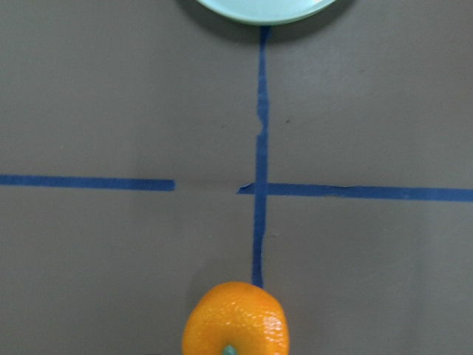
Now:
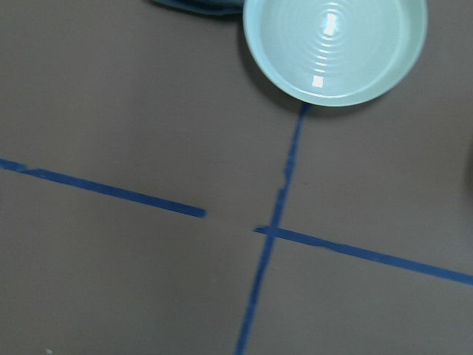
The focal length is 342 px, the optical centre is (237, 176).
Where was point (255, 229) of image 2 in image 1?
[239, 190]
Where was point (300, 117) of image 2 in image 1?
[261, 47]
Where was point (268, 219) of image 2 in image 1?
[253, 175]
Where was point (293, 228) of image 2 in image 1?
[285, 180]
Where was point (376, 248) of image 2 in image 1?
[399, 181]
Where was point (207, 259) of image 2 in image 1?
[187, 240]
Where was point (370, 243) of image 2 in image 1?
[390, 177]
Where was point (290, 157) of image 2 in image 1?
[262, 95]
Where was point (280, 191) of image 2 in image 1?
[259, 138]
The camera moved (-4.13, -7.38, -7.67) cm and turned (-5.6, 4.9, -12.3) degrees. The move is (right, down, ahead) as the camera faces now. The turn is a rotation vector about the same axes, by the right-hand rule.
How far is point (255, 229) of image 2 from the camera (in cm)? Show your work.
Match in image 1: (239, 190)
Lens distortion: small
Corrected for the turn = (239, 190) rotated by (5.6, -4.9, 12.3) degrees = (210, 154)
Shift in y = 154 - 229 = -75 px
Pixels from centre = 154 - 176 = -22 px
Depth = (focal length × move down - pixels from centre × move ahead) / shift = (342 × (-7.38) - (-22) × (-7.67)) / (-75) = (-2523.96 - 168.74) / (-75) = -2692.7 / (-75) = 35.9 cm
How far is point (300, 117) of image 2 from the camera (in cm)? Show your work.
Match in image 1: (261, 47)
Lens distortion: small
Corrected for the turn = (261, 47) rotated by (5.6, -4.9, 12.3) degrees = (264, 14)
Shift in y = 14 - 117 = -103 px
Pixels from centre = 14 - 176 = -162 px
Depth = (focal length × move down - pixels from centre × move ahead) / shift = (342 × (-7.38) - (-162) × (-7.67)) / (-103) = (-2523.96 - 1242.54) / (-103) = -3766.5 / (-103) = 36.6 cm
